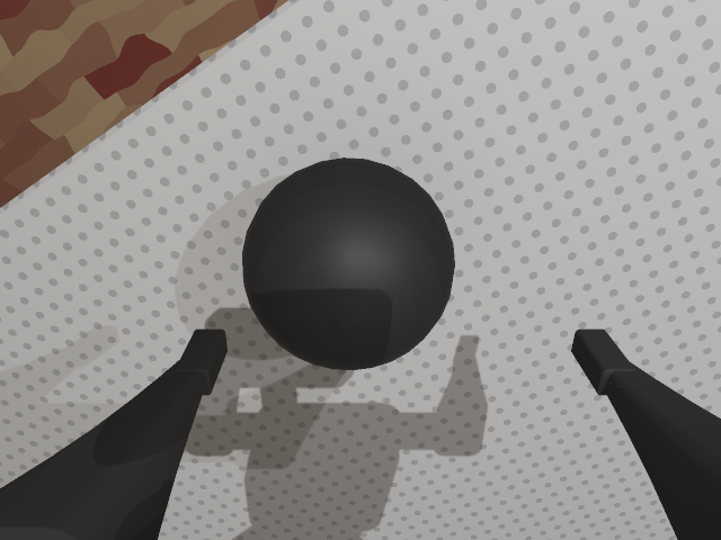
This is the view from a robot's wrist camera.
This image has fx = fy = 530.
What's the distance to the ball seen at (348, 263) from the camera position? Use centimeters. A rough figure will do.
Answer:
around 14 cm
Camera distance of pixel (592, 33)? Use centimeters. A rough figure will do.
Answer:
around 17 cm
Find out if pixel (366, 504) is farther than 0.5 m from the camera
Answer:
no
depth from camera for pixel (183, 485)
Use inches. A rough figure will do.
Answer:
around 10 in
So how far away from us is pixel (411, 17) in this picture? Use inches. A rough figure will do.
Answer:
around 7 in
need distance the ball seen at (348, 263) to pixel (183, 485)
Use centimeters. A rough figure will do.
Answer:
around 19 cm
